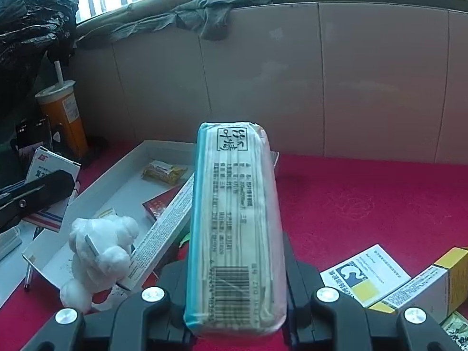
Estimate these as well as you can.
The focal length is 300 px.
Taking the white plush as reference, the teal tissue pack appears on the right side in the photo.
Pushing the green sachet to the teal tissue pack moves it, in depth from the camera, closer
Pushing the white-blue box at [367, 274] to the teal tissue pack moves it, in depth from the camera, closer
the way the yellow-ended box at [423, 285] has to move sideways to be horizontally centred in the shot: left.
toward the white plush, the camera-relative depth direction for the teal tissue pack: farther
